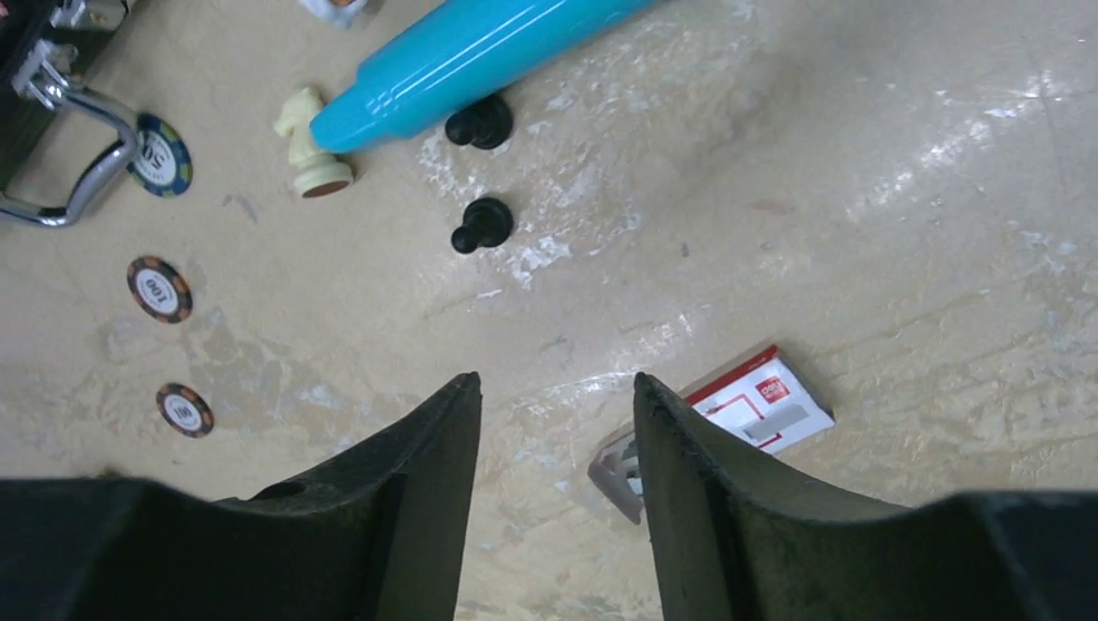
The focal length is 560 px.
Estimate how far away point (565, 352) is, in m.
0.259
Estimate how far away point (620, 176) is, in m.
0.217
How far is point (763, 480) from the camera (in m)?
0.079
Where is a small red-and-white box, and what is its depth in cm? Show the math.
Pixel: (756, 401)
Opposite edges: (736, 366), (779, 449)
Size in pixels = √((779 − 736)² + (449 − 366)²) = 93 px
Real size ≈ 4.1 cm
Distance = focal length × real size / size in pixels = 560 × 4.1 / 93 = 24.7 cm
